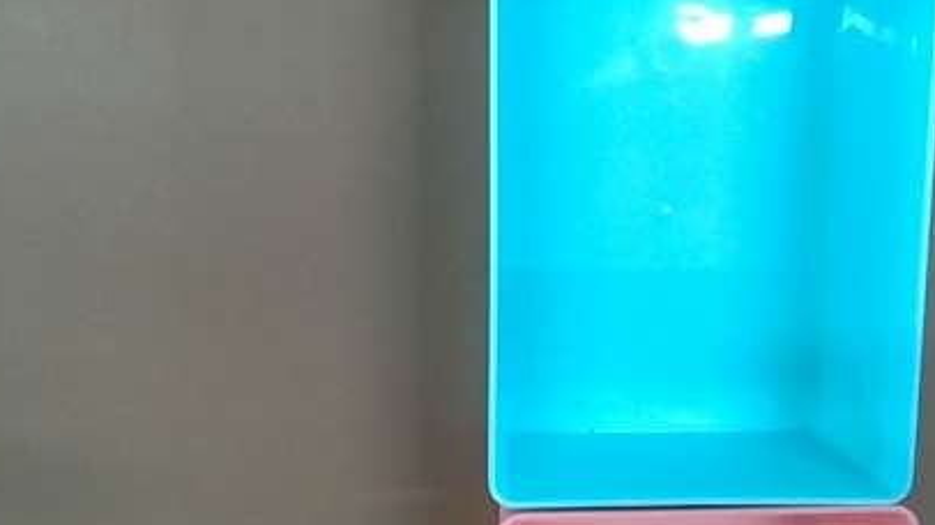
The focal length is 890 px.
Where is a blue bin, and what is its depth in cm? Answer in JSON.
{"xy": [715, 90], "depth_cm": 57.6}
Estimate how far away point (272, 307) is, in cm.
59.7
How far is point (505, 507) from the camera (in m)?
0.514
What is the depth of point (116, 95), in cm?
58.2
